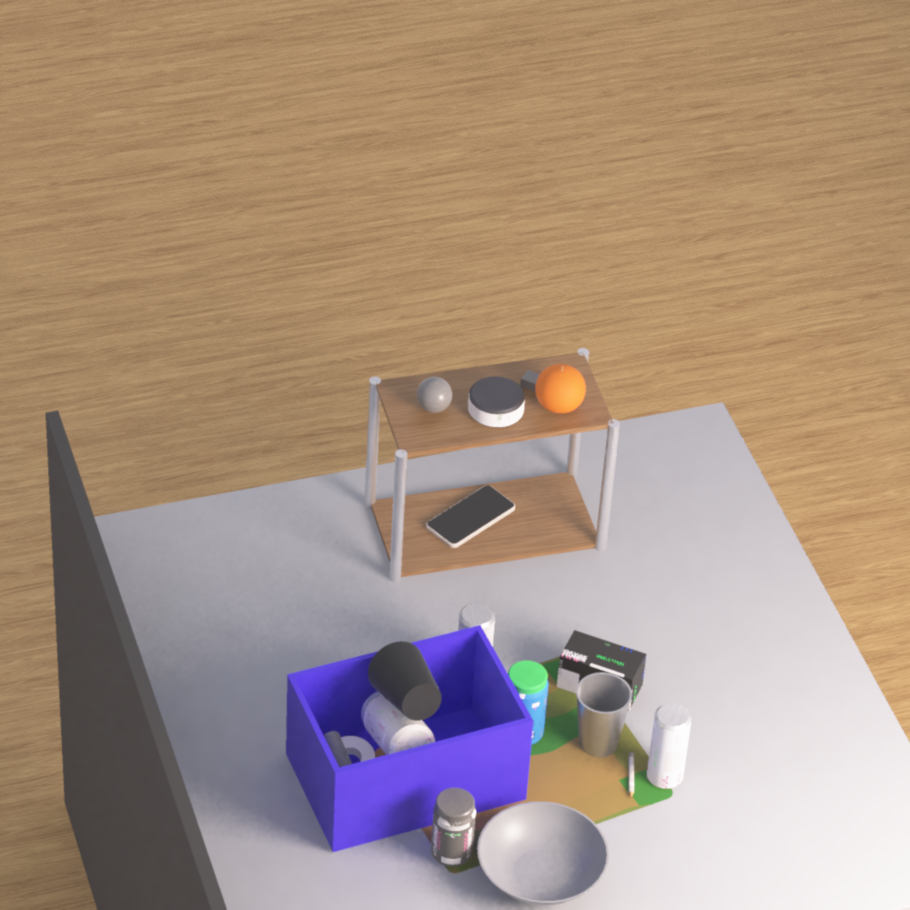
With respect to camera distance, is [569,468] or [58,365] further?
[58,365]

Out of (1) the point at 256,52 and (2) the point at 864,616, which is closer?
(2) the point at 864,616

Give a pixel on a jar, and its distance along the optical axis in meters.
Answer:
(453,827), 4.715 meters

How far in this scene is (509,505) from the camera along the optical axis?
530.4 cm

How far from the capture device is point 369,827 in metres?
4.783

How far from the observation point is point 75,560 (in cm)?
507.4

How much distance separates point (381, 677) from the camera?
4.797 metres

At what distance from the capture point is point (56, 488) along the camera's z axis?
16.823 feet

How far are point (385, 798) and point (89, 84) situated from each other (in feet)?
9.327

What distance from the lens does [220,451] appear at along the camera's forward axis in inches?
250.92

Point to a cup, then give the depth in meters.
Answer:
[405, 680], 4.762 meters

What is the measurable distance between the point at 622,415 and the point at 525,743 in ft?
5.889

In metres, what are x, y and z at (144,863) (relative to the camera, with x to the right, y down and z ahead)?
(-0.458, 0.601, 4.933)

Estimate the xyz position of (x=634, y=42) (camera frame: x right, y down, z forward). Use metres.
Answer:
(0.397, -0.912, 7.399)

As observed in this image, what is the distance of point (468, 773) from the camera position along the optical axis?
4787 mm

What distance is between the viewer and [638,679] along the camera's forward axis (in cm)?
500.8

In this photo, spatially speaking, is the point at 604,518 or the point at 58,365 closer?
the point at 604,518

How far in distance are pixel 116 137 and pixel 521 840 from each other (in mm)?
2688

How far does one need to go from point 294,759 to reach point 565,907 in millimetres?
460
